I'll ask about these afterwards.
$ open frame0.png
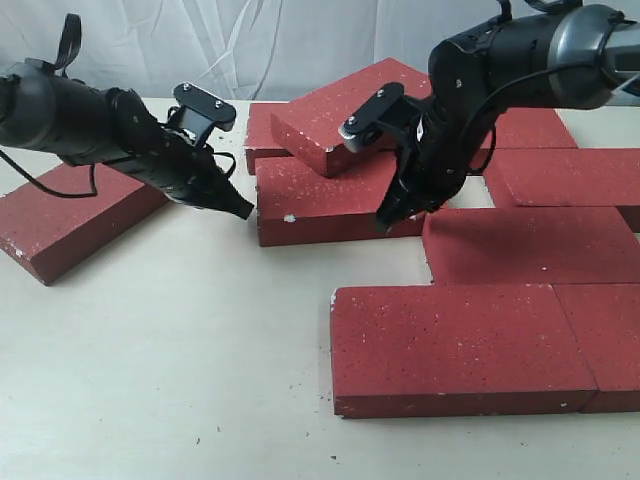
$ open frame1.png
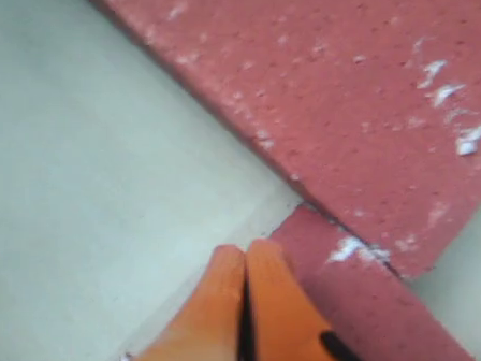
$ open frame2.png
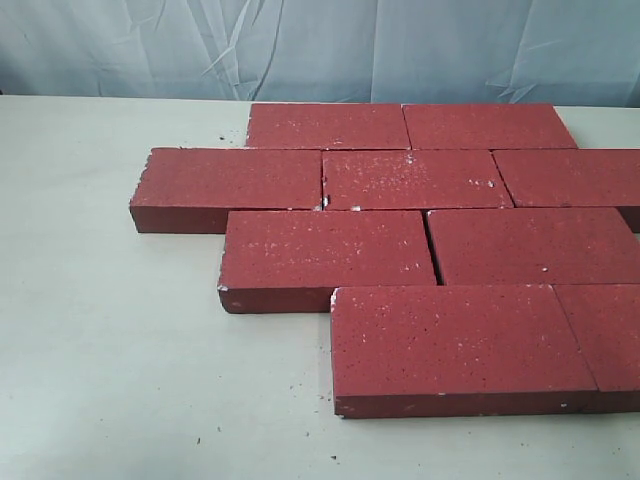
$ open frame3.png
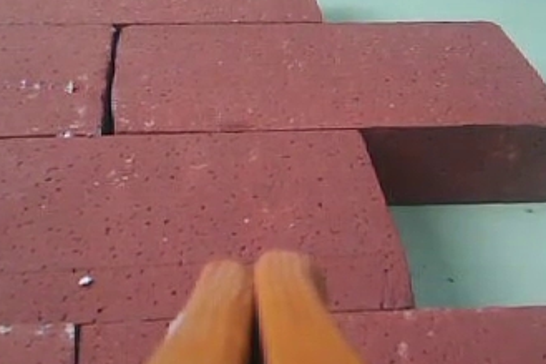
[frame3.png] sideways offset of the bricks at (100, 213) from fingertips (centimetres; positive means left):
7
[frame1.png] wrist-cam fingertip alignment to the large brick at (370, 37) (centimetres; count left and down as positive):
(-4, -5)
